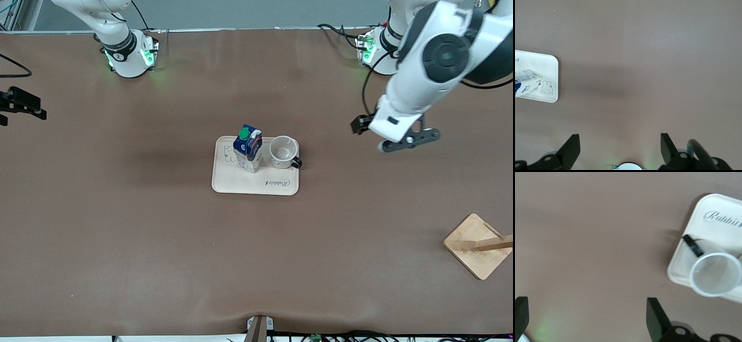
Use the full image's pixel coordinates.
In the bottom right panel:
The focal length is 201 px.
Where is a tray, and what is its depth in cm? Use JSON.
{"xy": [722, 217], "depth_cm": 42.7}
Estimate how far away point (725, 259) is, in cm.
41.8
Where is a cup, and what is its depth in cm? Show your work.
Location: (715, 274)
Edge pixels: (711, 241), (716, 296)
Apparent size = sqrt((716 - 711)**2 + (296 - 241)**2) = 55 px
Physical size ~ 11.5 cm
Depth = focal length * physical size / apparent size = 201 * 11.5 / 55 = 42.0 cm
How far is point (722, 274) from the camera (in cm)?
42.3
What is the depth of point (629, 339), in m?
0.563
